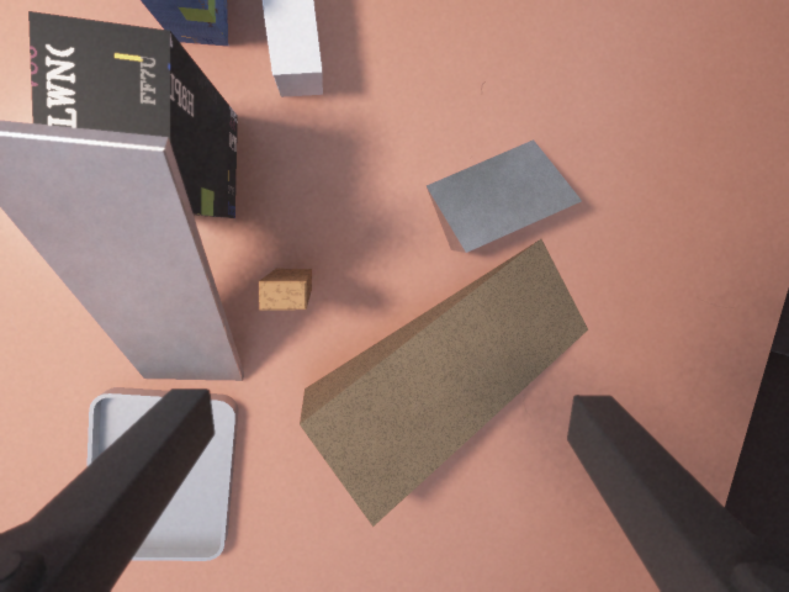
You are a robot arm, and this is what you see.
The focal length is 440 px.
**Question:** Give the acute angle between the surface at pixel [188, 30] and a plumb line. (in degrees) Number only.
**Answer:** 0

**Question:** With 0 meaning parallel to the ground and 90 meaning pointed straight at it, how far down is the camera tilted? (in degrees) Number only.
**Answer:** 78

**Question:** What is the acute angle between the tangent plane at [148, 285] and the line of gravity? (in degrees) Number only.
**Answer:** 41

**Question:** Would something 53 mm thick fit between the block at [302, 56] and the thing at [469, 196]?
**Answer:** yep

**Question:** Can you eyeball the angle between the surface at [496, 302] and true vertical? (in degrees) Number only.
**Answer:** 74

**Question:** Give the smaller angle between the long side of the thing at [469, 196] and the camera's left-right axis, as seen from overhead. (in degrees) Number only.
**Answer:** 23

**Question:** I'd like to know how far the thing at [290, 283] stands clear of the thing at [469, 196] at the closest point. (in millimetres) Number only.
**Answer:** 87

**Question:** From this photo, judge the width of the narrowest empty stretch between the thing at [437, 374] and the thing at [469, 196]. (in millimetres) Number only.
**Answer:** 17

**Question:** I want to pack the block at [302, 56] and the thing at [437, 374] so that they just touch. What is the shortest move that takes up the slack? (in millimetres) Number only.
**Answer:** 146

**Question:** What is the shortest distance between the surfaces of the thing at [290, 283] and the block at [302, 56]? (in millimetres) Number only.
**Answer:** 100

